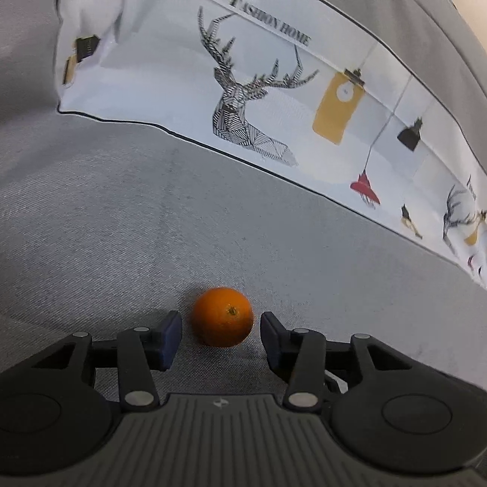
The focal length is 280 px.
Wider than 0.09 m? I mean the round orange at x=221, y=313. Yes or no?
No.
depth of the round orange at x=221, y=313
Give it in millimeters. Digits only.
161
